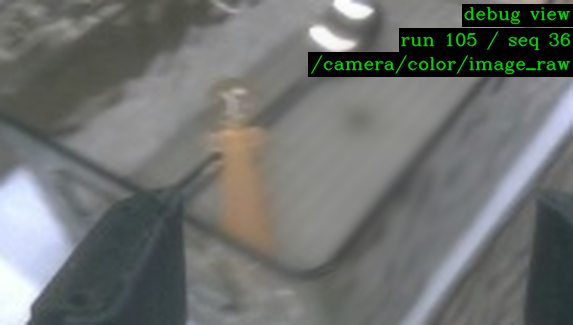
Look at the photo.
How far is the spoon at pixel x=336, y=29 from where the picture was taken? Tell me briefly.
Looking through the camera, the spoon at pixel x=336, y=29 is about 34.8 cm away.
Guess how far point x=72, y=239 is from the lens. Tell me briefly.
Point x=72, y=239 has a depth from the camera of 28.8 cm.
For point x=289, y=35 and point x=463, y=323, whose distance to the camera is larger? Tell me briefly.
Of point x=289, y=35 and point x=463, y=323, the more remote from the camera is point x=289, y=35.
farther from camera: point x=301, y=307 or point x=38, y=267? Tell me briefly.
Seen from the camera, of point x=301, y=307 and point x=38, y=267 the further one is point x=38, y=267.
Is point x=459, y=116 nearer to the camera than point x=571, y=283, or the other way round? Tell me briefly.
In the comparison between point x=571, y=283 and point x=459, y=116, the closer to the camera is point x=571, y=283.
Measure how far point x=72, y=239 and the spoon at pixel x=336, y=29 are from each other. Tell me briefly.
Point x=72, y=239 and the spoon at pixel x=336, y=29 are 16.6 cm apart.
